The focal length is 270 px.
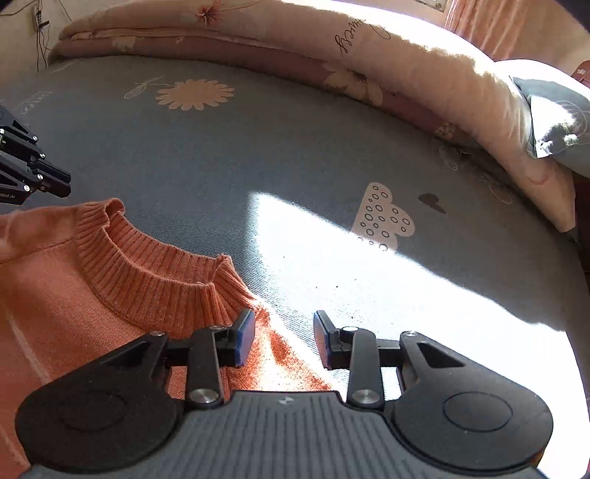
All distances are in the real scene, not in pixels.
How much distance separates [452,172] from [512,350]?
30.5 cm

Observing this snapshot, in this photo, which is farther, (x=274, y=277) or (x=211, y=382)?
(x=274, y=277)

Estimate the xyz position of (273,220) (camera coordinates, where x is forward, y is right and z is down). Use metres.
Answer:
(0.264, -0.012, -0.031)

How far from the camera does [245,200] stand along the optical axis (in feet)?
0.905

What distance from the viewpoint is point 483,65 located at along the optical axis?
0.341 m

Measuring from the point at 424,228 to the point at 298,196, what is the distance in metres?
0.152

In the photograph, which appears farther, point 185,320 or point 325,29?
point 325,29

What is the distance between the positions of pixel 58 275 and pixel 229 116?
12.74 inches

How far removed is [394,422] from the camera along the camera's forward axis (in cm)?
4.5

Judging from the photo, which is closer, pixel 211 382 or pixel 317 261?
pixel 211 382

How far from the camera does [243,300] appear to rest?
0.624 ft

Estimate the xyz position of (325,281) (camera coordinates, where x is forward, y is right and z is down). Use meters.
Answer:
(0.232, 0.034, 0.024)

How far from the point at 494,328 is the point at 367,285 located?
0.161 meters

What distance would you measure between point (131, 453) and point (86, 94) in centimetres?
68.9

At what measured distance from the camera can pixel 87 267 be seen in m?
0.196

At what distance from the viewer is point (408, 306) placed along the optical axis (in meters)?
0.228

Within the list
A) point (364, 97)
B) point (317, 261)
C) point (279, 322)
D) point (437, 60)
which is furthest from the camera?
point (364, 97)

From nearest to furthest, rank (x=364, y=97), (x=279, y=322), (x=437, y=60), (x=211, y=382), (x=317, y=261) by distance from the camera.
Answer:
(x=211, y=382) → (x=279, y=322) → (x=317, y=261) → (x=437, y=60) → (x=364, y=97)

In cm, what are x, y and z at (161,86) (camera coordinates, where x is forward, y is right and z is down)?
(43.6, -24.6, -33.3)

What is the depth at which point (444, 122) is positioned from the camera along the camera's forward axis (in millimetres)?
428

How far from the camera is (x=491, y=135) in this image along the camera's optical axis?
0.353 metres

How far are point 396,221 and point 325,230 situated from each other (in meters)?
0.090

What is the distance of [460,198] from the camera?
0.346 m
